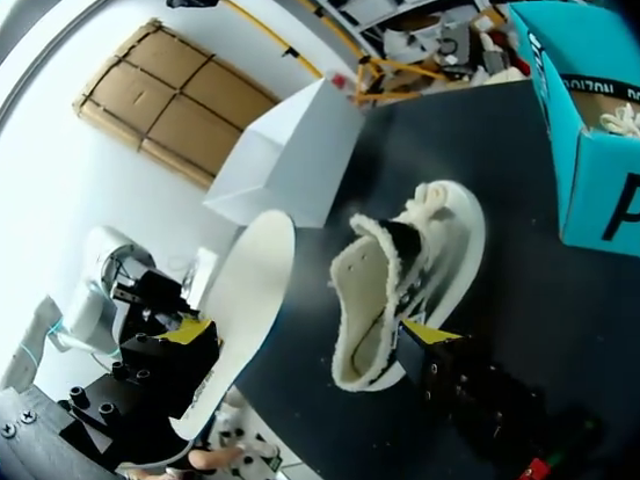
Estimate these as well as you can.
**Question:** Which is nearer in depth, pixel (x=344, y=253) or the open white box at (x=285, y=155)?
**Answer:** pixel (x=344, y=253)

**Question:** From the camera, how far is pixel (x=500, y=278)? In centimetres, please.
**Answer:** 20.8

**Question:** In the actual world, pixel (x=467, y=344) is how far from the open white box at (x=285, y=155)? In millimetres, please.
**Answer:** 379

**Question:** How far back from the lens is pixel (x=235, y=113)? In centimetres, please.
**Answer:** 132.4

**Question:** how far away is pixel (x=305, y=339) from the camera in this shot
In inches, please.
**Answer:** 14.2

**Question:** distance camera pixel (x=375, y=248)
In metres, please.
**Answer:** 0.246

